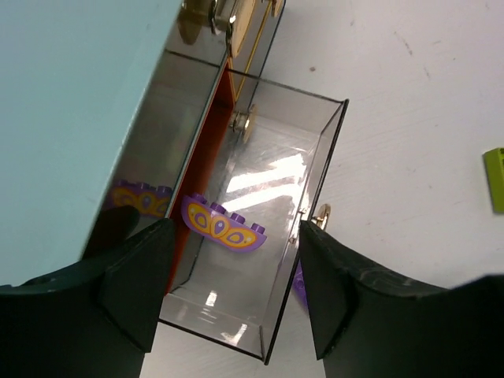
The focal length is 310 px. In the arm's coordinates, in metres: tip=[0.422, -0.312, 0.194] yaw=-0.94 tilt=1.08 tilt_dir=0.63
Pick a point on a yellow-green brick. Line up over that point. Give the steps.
Yellow-green brick: pixel (494, 157)
Spot straight below the gripper: (238, 233)
Offset right in the image ≈ 0.257 m
Offset up in the image ≈ 0.084 m
Image right, in the arm's axes = (cos(yaw), sin(yaw)) = (cos(-0.94), sin(-0.94)) = (0.590, -0.808)
Image up, in the arm's axes = (-sin(yaw), cos(yaw)) = (0.808, 0.590)
Move = offset right · image right + offset up · image up = 0.257 · (0.590, -0.808) + 0.084 · (0.808, 0.590) = (0.220, -0.158) m
New position = tip + move = (0.422, -0.312) + (0.220, -0.158) = (0.642, -0.470) m
Distance to move = √(0.220² + (-0.158)²) = 0.271 m
Lined up to begin with (within 0.02 m)? 0.271 ≥ 0.02, so no
